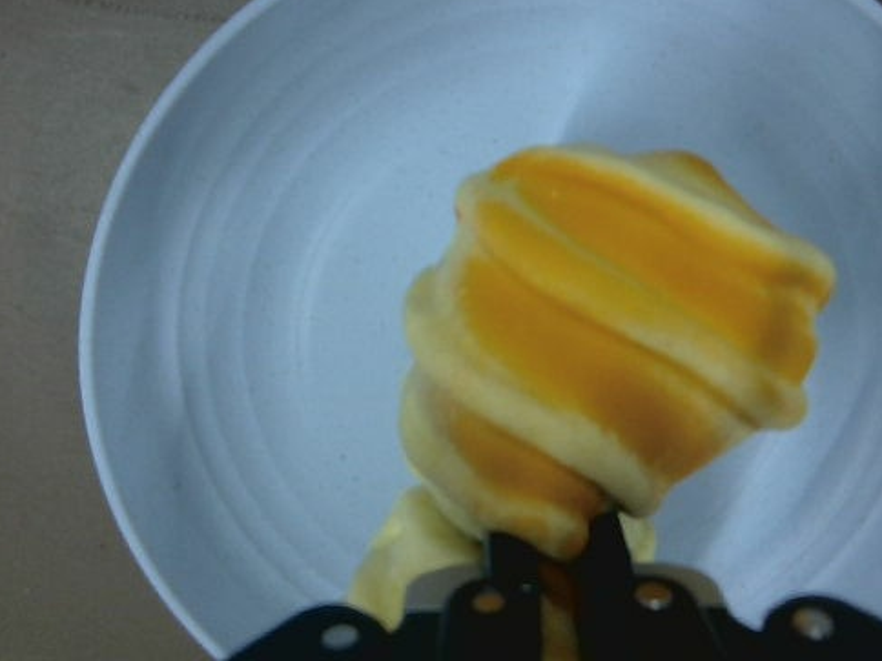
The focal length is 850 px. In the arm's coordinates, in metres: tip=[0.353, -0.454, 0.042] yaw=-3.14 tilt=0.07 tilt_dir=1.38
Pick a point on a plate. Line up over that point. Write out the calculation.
Plate: at (469, 33)
Where the gripper would land: (536, 431)
Error right in the image ~ -0.013 m
Error up in the image ~ 0.094 m
Image right, in the arm's axes = (cos(yaw), sin(yaw)) = (cos(-3.14), sin(-3.14)) = (-1.000, -0.002)
Image up, in the arm's axes = (-sin(yaw), cos(yaw)) = (0.002, -1.000)
Move = error right * image right + error up * image up = -0.013 * (-1.000, -0.002) + 0.094 * (0.002, -1.000) = (0.013, -0.094) m
Target = tip + move = (0.353, -0.454) + (0.013, -0.094) = (0.366, -0.548) m
Distance to move = sqrt(0.013**2 + (-0.094)**2) = 0.095 m
Lined up to begin with (within 0.02 m)? 0.095 >= 0.02, so no
